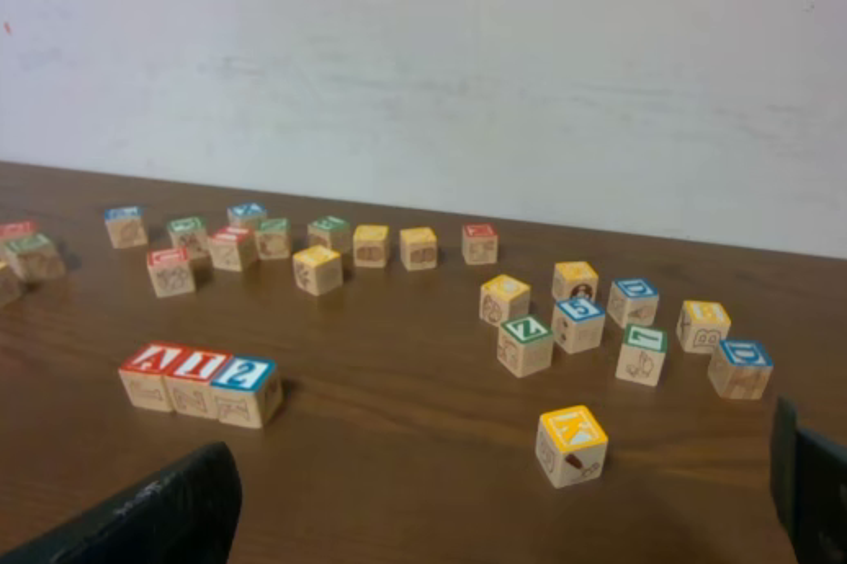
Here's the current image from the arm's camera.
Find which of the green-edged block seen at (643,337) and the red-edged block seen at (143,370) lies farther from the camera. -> The green-edged block
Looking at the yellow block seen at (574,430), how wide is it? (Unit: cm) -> Around 3.0 cm
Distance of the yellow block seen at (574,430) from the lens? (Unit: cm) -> Around 29.8 cm
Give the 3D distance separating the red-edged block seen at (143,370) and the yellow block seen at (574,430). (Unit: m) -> Around 0.263 m
